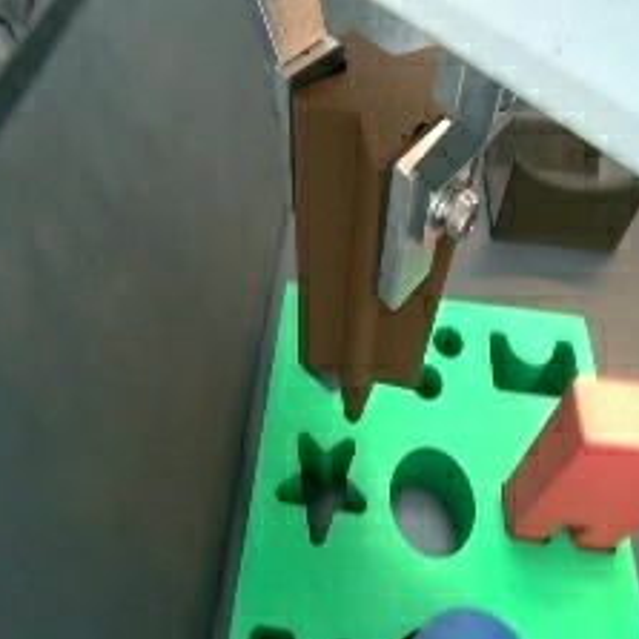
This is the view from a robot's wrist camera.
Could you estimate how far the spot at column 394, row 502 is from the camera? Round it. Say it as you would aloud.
Thirty-two centimetres

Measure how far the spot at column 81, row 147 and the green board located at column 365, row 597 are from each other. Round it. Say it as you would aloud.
Twenty-eight centimetres

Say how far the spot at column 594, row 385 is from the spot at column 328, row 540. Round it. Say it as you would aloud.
Sixteen centimetres

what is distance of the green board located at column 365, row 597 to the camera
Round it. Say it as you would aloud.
Twenty-five centimetres

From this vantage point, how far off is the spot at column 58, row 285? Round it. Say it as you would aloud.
Twenty-seven centimetres

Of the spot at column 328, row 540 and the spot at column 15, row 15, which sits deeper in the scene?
The spot at column 15, row 15

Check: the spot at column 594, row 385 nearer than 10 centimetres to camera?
No

